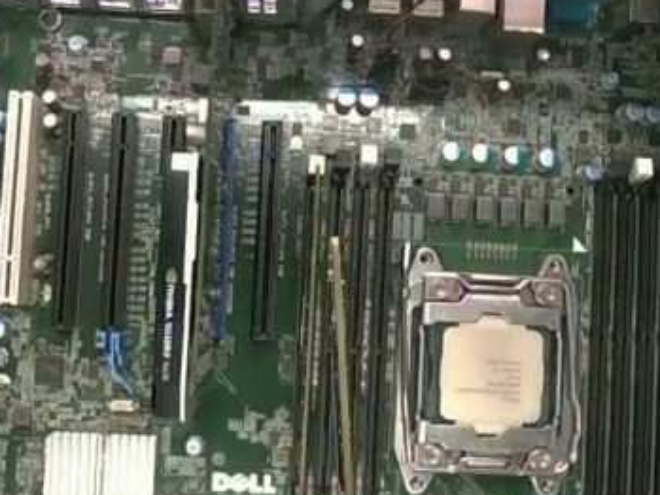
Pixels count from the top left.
Input: Checking: how far is the spot at [260, 144] from my camera right now?
Output: around 31.4 centimetres
Input: Tell me the distance between the spot at [367, 467] and the spot at [260, 144].
Output: around 14.1 centimetres
Input: Range to the spot at [258, 170]?
Output: around 31.3 centimetres
Input: Please report the distance between the lens and the spot at [496, 393].
Output: around 31.0 centimetres
Input: Does the spot at [131, 465] lie beyond 40 centimetres of the camera? Write 1 for yes and 0 for no.
Output: 0
Input: Please tell me the depth of the spot at [38, 44] as seen from the camera.
Output: around 31.1 centimetres
Input: What's the distance from my viewpoint to the spot at [6, 454]?
Output: around 30.0 centimetres
